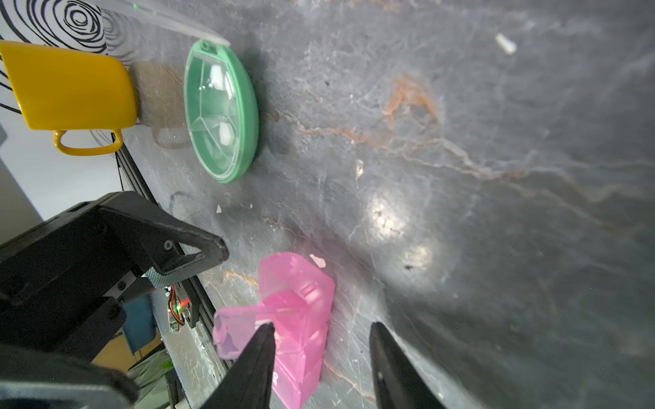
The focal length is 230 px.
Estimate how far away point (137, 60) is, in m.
0.261
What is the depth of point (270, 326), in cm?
9.0
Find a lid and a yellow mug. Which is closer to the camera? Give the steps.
Lid: at (219, 92), depth ≈ 13.6 cm
Yellow mug: at (73, 90), depth ≈ 24.6 cm
Comparison: 13.6 < 24.6
Closer: lid
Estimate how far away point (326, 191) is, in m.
0.108
